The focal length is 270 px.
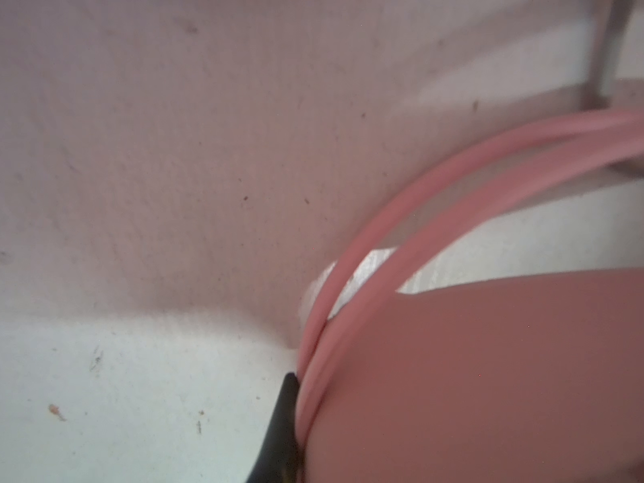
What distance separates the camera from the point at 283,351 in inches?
4.19

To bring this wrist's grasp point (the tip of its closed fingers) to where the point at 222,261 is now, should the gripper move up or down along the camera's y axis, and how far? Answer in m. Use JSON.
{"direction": "up", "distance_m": 0.044}

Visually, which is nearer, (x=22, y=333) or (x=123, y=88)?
(x=123, y=88)

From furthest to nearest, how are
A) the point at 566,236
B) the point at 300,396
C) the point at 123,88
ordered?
the point at 566,236 > the point at 300,396 > the point at 123,88

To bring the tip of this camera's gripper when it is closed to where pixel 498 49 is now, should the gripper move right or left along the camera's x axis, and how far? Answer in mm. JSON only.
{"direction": "right", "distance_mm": 50}

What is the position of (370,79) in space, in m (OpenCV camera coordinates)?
(0.011, -0.037, 0.066)

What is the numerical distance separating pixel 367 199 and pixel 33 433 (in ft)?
0.54

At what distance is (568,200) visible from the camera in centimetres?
9.3

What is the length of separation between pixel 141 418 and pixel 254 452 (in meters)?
0.06

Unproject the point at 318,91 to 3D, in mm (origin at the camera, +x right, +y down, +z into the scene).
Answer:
(-1, -34, 65)

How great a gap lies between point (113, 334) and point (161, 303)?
0.02 metres

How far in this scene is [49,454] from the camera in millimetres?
114

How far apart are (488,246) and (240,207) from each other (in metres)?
0.08

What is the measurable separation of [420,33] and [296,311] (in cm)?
8.3

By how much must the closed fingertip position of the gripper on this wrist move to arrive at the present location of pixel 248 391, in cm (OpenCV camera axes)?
(-2.4, 1.0, 2.0)

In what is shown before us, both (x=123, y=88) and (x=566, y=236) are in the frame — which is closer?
(x=123, y=88)

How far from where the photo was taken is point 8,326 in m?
0.08

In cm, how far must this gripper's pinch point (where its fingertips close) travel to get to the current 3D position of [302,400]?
1.9

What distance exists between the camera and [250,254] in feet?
0.27

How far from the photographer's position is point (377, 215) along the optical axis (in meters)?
0.08

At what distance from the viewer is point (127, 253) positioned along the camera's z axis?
0.249 ft

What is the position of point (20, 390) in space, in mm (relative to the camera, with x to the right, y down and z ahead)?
(-114, 53, 94)

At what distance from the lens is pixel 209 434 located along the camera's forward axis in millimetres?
125

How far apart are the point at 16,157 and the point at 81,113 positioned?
2.0cm

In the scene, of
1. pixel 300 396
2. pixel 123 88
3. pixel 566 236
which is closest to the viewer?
pixel 123 88

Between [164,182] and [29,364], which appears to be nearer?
[164,182]

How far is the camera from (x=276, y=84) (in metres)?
0.06
